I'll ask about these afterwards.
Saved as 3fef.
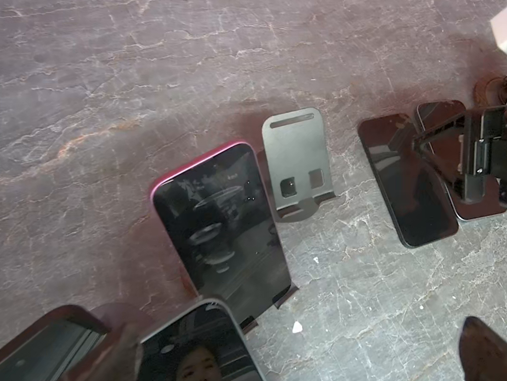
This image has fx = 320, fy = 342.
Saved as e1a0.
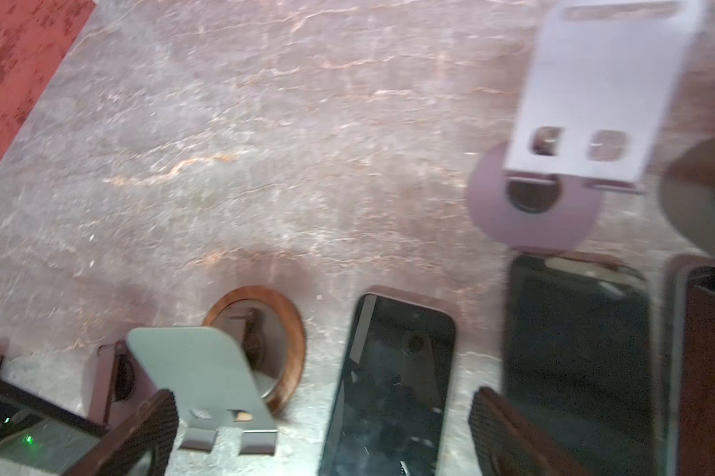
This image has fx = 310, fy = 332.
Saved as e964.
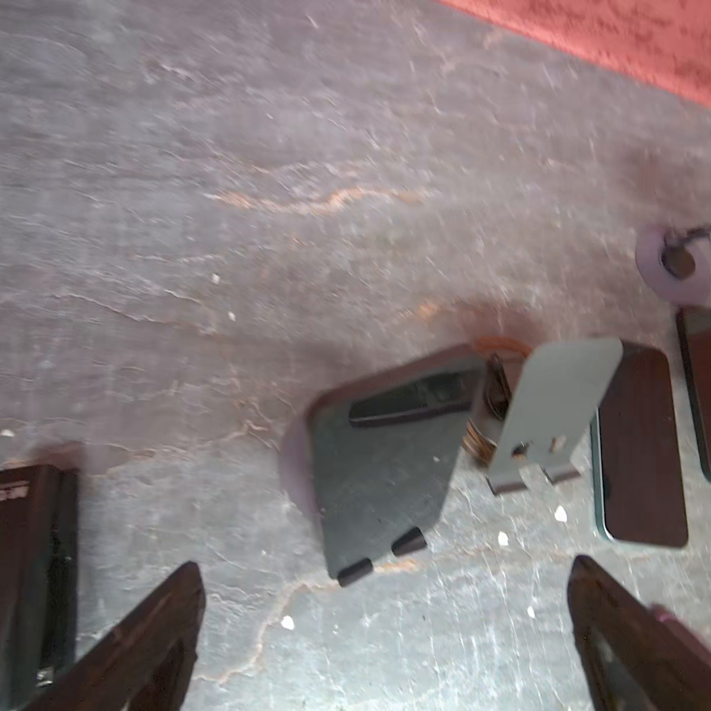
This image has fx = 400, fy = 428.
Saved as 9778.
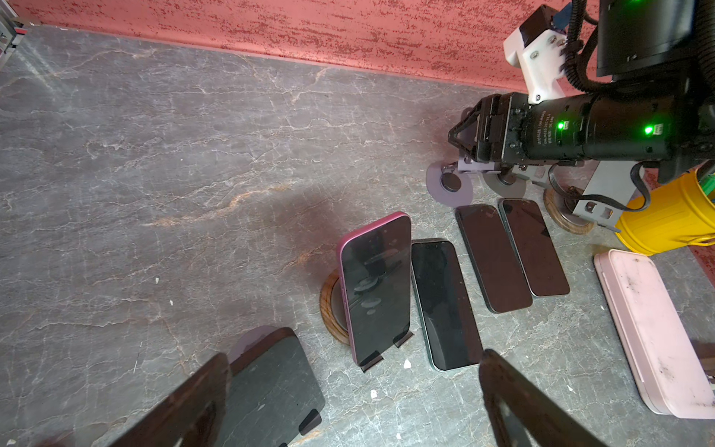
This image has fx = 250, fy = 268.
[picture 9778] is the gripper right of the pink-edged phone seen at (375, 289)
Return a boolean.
false

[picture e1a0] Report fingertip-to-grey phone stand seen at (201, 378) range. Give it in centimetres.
11.0 centimetres

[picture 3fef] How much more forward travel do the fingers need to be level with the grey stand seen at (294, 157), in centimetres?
19.1 centimetres

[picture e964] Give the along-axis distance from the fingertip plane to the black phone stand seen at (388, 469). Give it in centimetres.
7.1 centimetres

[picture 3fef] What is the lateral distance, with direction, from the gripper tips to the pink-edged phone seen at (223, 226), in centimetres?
5.1 centimetres to the left

